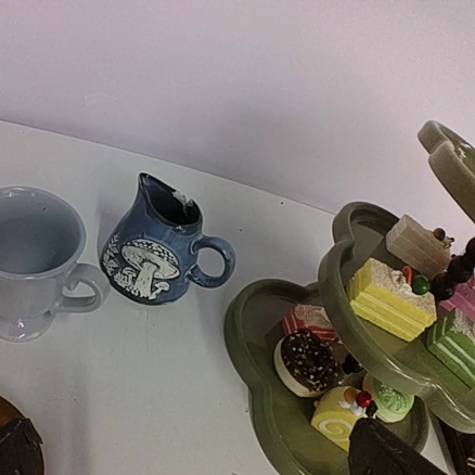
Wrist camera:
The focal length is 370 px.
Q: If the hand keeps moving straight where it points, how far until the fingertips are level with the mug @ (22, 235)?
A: 18.0 cm
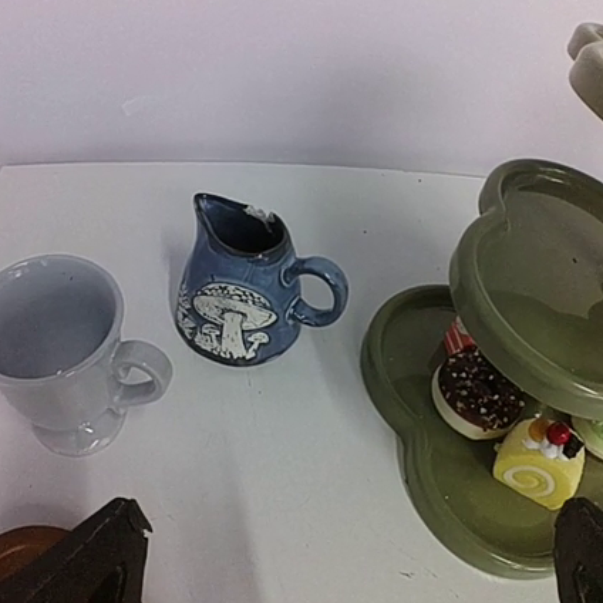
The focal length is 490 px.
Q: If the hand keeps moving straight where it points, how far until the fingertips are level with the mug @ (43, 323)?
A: 14.4 cm
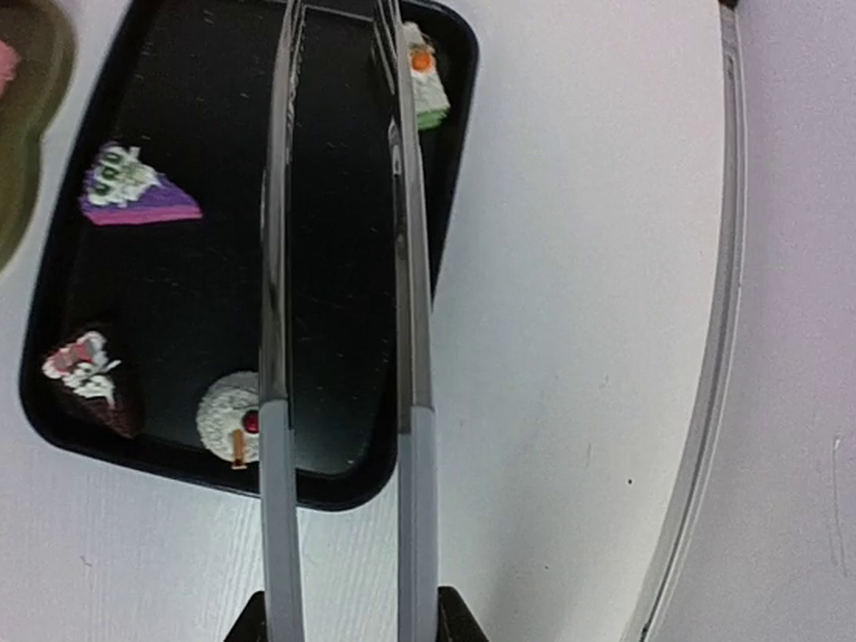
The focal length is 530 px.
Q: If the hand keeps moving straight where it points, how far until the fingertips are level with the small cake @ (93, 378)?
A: 17.9 cm
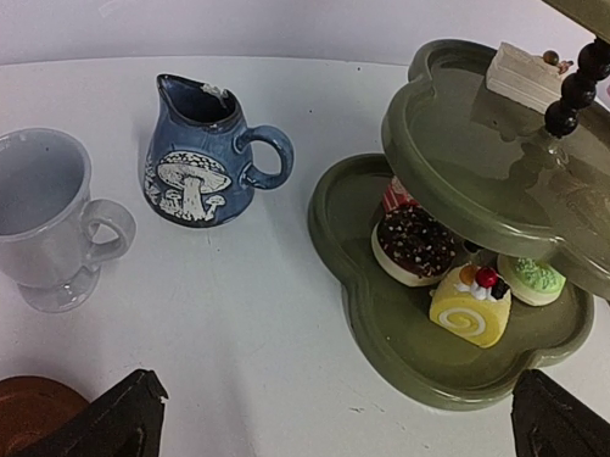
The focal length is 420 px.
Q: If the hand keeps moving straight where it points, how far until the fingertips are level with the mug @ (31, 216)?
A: 12.8 cm
